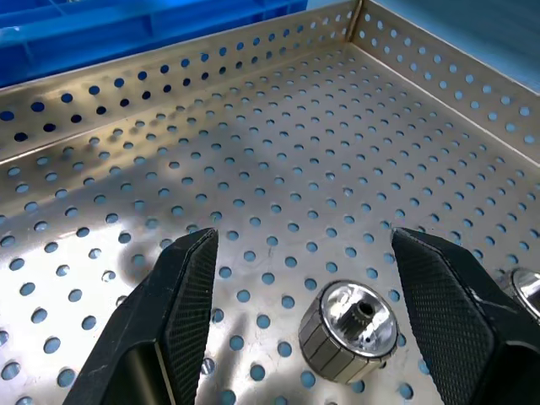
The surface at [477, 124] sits 25.4 cm from the camera.
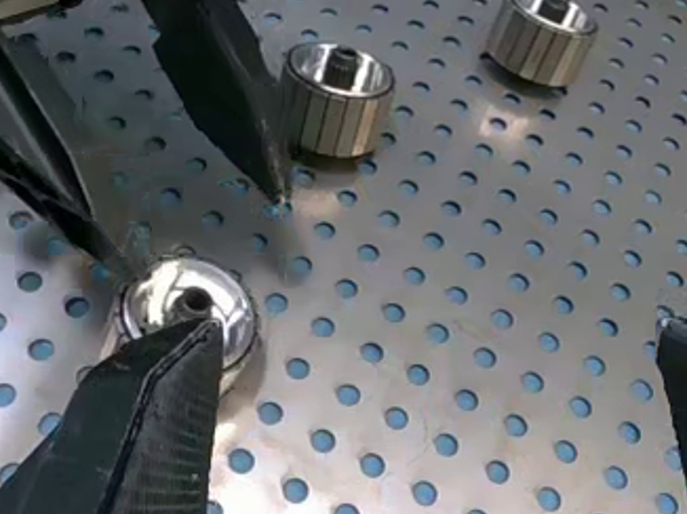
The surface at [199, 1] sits 20.0 cm from the camera.
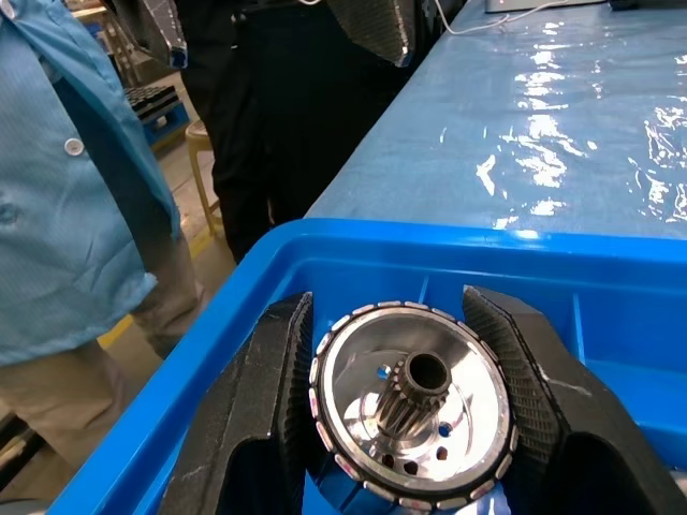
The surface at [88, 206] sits 46.2 cm from the camera.
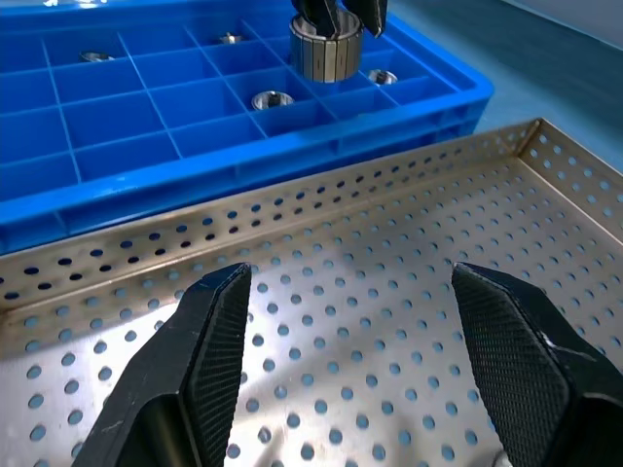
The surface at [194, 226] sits 21.3 cm from the camera.
